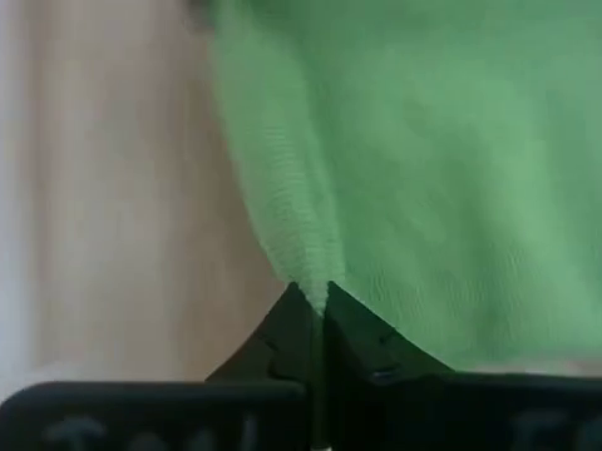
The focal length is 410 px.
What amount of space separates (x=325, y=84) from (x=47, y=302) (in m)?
0.133

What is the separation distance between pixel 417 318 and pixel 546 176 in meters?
0.072

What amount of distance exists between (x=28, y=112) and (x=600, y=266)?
0.739ft

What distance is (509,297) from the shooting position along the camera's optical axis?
0.477ft

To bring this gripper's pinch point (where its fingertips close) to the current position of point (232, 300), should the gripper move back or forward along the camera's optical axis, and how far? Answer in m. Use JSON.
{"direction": "forward", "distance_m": 0.035}

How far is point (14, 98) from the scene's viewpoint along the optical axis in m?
0.160

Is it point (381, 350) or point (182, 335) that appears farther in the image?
point (182, 335)

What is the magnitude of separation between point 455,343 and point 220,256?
88 millimetres

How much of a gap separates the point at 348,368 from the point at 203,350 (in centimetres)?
8.5

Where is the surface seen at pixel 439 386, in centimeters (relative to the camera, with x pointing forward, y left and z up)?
(4.4, -1.4, -1.7)

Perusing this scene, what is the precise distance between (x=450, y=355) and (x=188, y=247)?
99 millimetres

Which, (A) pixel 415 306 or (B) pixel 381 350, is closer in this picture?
(B) pixel 381 350

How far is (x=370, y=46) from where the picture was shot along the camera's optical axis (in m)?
0.162

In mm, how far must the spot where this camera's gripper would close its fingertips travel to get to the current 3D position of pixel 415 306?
52

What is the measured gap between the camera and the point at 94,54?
16.5 cm

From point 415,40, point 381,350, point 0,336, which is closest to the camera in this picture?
point 381,350

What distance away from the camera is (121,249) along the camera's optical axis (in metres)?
0.148

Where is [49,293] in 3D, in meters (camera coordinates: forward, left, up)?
(0.144, 0.094, -0.026)

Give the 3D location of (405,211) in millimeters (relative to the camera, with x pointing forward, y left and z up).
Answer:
(152, -38, 5)

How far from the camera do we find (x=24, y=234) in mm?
148

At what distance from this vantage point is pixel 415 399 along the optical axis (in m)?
0.048

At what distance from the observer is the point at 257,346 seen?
68mm

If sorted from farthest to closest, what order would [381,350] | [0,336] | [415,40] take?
[415,40] → [0,336] → [381,350]

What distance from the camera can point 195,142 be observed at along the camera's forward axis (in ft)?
0.516

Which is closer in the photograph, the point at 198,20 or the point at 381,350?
the point at 381,350

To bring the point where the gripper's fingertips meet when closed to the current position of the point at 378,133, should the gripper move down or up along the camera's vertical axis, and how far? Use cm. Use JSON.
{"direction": "up", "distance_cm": 5.4}

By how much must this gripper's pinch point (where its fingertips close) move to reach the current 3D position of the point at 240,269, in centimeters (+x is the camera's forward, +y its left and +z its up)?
(3.8, 2.3, 0.3)
